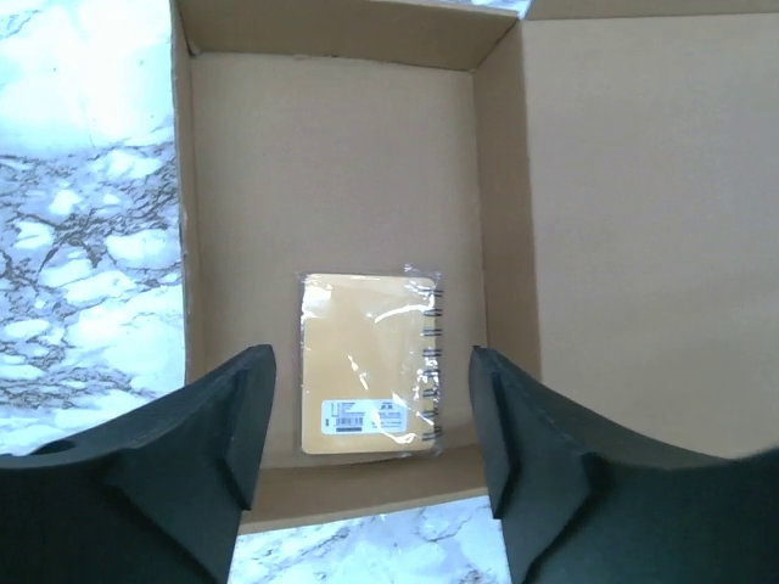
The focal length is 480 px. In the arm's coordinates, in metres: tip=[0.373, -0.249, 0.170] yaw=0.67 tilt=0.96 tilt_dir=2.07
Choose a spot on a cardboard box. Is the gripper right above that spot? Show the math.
Cardboard box: pixel (572, 158)
Spot straight below the gripper: (322, 344)
Error right in the image ~ 0.128 m
Error up in the image ~ 0.102 m
Image right, in the arm's axes = (cos(yaw), sin(yaw)) = (cos(0.67), sin(0.67)) = (0.784, 0.621)
Image up, in the arm's axes = (-sin(yaw), cos(yaw)) = (-0.621, 0.784)
Move = error right * image right + error up * image up = 0.128 * (0.784, 0.621) + 0.102 * (-0.621, 0.784) = (0.037, 0.159) m
New position = tip + move = (0.373, -0.249) + (0.037, 0.159) = (0.410, -0.090) m
Distance to move = sqrt(0.037**2 + 0.159**2) = 0.163 m
Lined up (within 0.02 m)? 0.163 >= 0.02, so no
